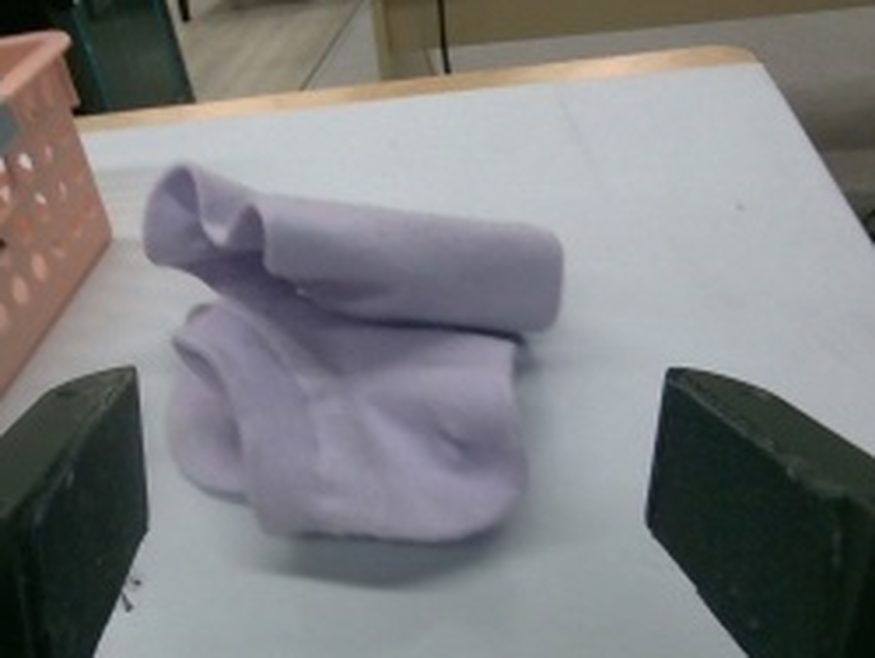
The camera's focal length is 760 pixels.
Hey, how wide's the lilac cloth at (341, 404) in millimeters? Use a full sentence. In reality, the lilac cloth at (341, 404) is 97 millimeters wide.
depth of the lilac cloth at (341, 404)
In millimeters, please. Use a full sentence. The lilac cloth at (341, 404) appears at a camera distance of 208 millimeters.
